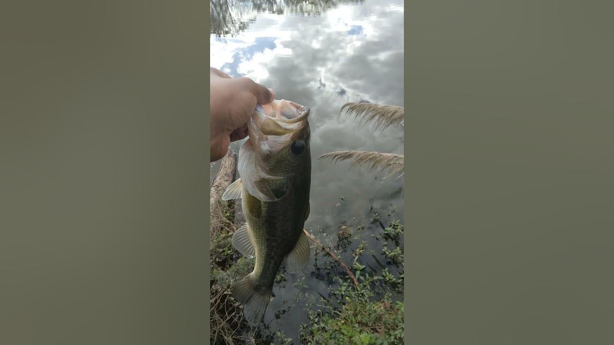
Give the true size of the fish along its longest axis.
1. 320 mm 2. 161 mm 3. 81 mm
1

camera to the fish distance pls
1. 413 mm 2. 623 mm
2

